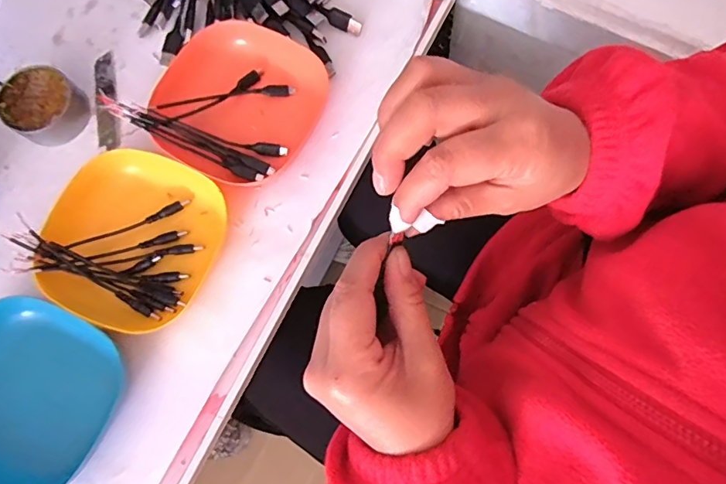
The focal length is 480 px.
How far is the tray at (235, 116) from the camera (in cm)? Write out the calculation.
Edge pixels: (277, 32), (201, 172)
Physical size ≈ 14.0 cm
Apparent size = √((277 − 201)² + (172 − 32)²) = 159 px
Distance = focal length × physical size ÷ apparent size = 480 × 14.0 ÷ 159 = 42.3 cm
